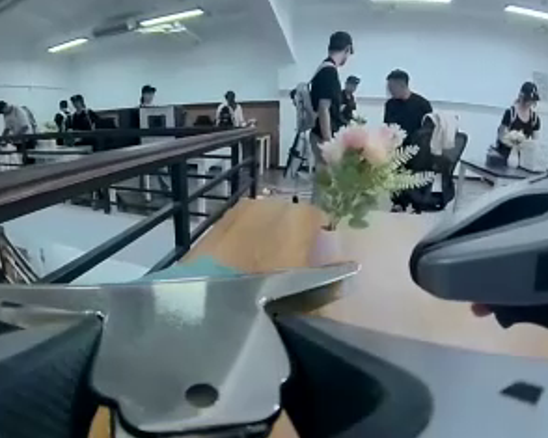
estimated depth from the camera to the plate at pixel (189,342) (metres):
0.10
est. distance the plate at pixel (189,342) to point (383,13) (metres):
5.60
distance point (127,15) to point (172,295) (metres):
5.81
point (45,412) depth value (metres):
0.06
